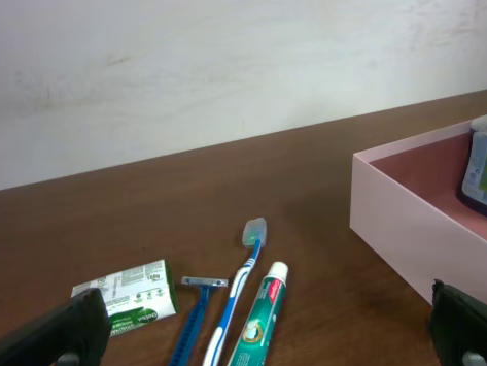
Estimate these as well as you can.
<question>Scanning the image like a line of Arabic text, which would you come to first, the toothpaste tube or the soap packet at (128,294)?</question>
<answer>The toothpaste tube.</answer>
<question>A person faces the camera. To push the toothpaste tube toward the soap packet at (128,294), which way should they slide it, their left or right?</question>
<answer>Right.</answer>
